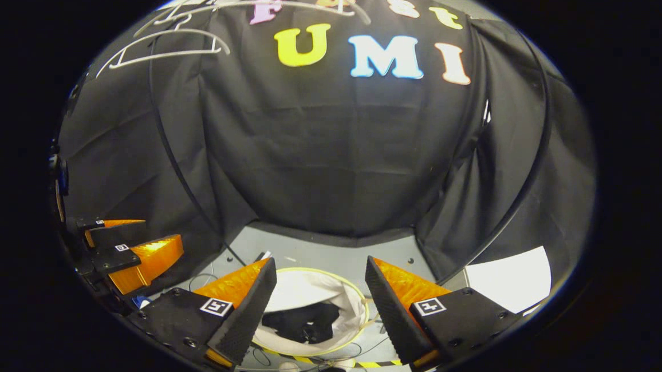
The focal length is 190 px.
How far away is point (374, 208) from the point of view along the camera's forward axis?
1.04 meters

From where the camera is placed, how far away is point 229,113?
793 mm

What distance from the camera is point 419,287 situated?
0.09 metres

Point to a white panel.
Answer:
(508, 286)

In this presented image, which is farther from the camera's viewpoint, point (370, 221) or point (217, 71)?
point (370, 221)

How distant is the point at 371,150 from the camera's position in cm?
87.2

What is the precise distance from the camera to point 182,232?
2.271 feet

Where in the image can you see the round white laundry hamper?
(303, 287)

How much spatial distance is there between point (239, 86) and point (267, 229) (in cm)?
97.9

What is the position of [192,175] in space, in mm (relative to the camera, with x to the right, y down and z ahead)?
(-739, -60, 781)

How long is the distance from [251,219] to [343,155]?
0.78 m

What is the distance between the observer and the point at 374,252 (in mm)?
1000

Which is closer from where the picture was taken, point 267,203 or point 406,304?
point 406,304

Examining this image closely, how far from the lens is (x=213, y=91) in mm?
715

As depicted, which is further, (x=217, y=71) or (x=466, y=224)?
(x=466, y=224)

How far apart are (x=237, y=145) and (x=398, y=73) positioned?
2.998 feet

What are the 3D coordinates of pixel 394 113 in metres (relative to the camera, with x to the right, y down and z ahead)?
(0.302, -0.385, 0.769)

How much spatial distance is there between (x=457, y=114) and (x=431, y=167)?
366 millimetres

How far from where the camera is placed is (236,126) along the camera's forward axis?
2.723ft

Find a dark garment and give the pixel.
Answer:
(299, 322)
